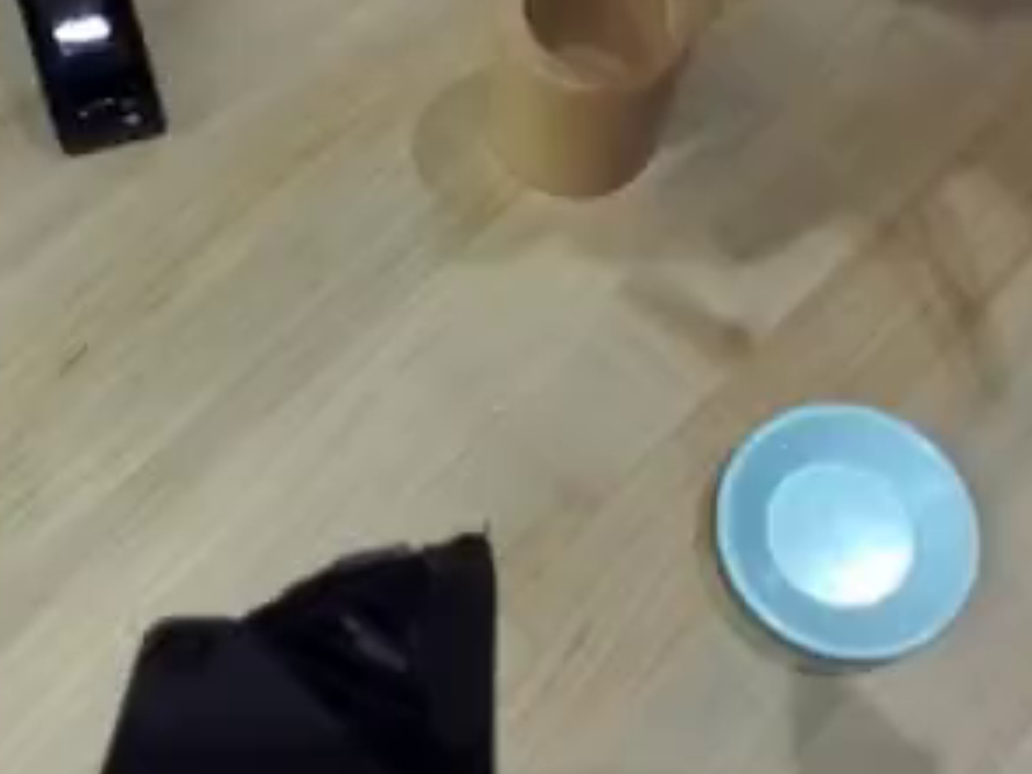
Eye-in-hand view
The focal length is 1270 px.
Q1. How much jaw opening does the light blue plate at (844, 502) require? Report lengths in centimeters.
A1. roughly 7.9 centimeters

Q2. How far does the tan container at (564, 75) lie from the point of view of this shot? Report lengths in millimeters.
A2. roughly 369 millimeters

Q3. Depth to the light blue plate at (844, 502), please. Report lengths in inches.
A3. roughly 15.3 inches

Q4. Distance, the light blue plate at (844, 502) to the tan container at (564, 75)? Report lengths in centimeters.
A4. roughly 15.3 centimeters

